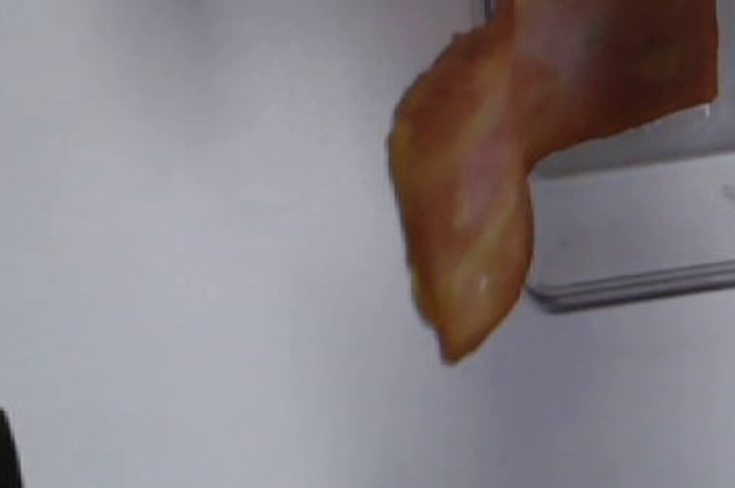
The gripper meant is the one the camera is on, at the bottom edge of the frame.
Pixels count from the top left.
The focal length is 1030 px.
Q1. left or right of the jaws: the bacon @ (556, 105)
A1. right

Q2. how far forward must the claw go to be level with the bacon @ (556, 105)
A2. 11.3 cm

